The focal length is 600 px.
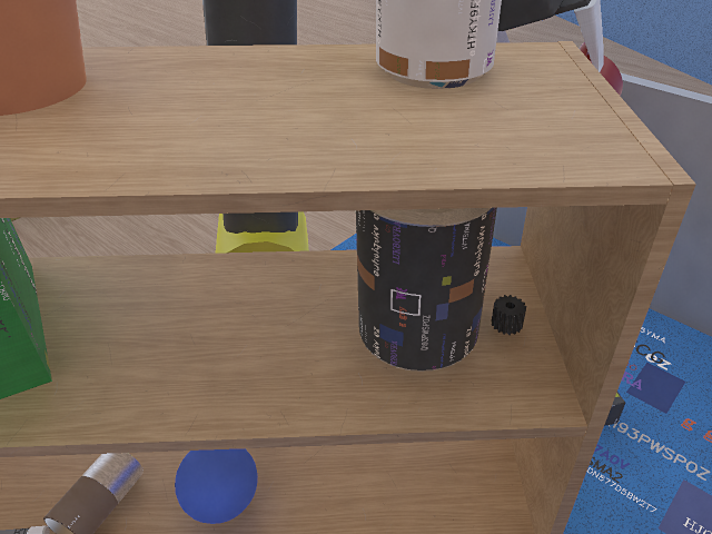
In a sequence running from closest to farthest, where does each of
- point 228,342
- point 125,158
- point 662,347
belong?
point 125,158
point 228,342
point 662,347

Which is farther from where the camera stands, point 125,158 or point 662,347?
point 662,347

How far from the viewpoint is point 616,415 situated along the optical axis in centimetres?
67.0

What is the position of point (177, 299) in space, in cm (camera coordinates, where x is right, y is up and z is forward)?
(-11.8, -2.2, 40.4)

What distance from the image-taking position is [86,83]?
0.31 metres

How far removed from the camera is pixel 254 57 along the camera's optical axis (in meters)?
0.34

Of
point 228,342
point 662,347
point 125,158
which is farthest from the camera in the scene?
point 662,347

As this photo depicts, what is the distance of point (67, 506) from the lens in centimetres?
41.8

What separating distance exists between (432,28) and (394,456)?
1.080 feet

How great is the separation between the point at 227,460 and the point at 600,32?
0.50m

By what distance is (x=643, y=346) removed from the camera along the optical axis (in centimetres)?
77.3

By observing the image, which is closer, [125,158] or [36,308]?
[125,158]

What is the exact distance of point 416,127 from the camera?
264mm

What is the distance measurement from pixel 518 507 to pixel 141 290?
0.31m

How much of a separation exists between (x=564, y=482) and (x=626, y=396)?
408mm

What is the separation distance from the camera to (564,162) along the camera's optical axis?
0.24 meters

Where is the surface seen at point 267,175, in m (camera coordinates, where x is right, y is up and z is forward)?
(-0.034, 0.035, 0.234)

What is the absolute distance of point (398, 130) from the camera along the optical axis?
0.860 feet

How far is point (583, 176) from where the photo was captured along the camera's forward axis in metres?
0.23

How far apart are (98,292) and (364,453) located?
23.2cm

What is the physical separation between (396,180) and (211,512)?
0.949ft

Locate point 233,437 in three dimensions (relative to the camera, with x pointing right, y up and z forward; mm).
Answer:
(-64, -89, 318)
